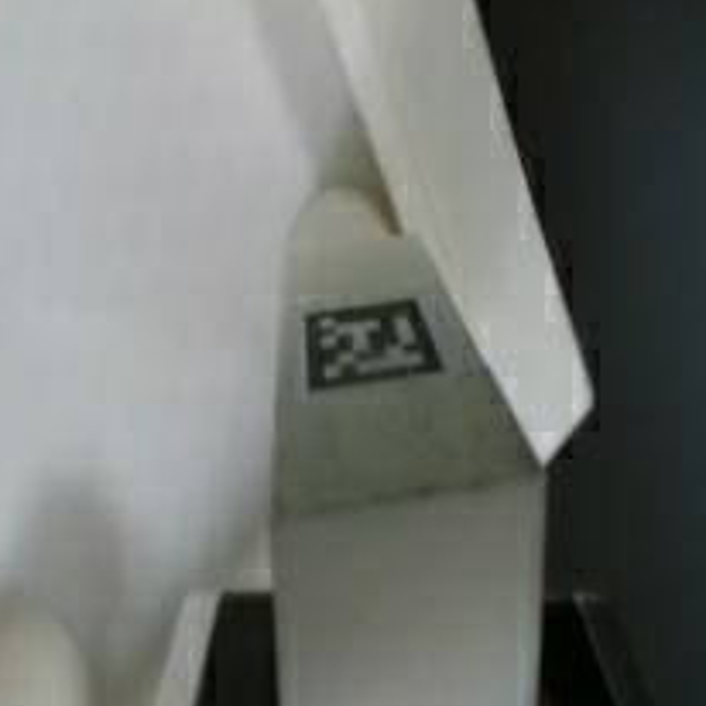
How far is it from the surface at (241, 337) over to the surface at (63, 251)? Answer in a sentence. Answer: The surface at (63, 251) lies at a distance from the surface at (241, 337) of about 4.8 cm.
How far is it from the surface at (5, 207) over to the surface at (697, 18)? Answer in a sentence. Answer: The surface at (697, 18) lies at a distance from the surface at (5, 207) of about 19.1 cm.
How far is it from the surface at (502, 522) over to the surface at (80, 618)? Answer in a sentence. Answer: The surface at (80, 618) lies at a distance from the surface at (502, 522) of about 14.6 cm.
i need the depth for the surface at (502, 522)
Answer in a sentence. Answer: From where the picture was taken, the surface at (502, 522) is about 6.1 cm away.
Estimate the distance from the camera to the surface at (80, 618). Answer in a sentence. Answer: The surface at (80, 618) has a depth from the camera of 16.4 cm.
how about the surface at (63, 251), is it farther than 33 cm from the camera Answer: no
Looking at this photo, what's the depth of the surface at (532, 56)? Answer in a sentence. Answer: The z-distance from the camera to the surface at (532, 56) is 14.9 cm.
